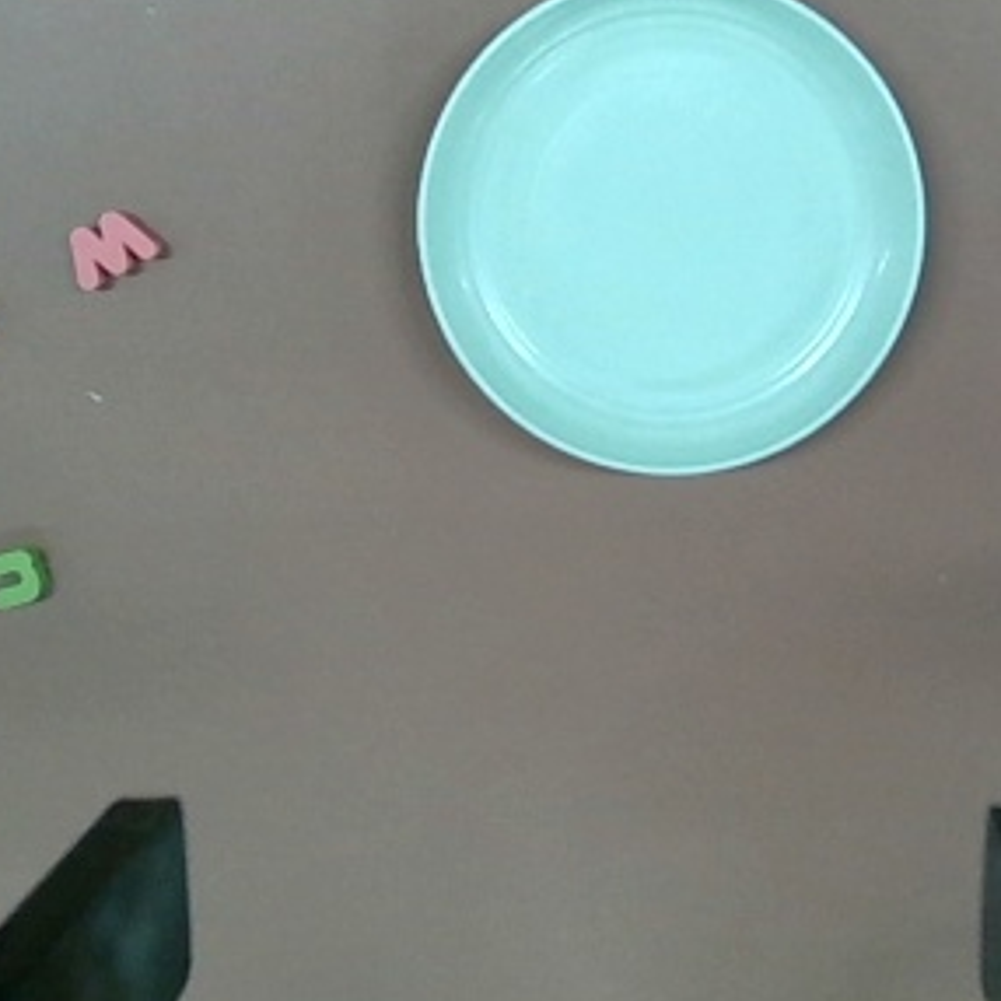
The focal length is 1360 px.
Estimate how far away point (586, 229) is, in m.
0.551
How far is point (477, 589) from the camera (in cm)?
58.3
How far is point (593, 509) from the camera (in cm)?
57.7
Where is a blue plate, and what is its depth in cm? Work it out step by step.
Location: (673, 208)
Opposite edges: (492, 42), (849, 399)
Span in the image = sqrt((849 - 492)^2 + (399 - 42)^2) = 505 px
Real span: about 19.9 cm
Depth = focal length * real span / span in the image = 1360 * 19.9 / 505 = 53.6 cm
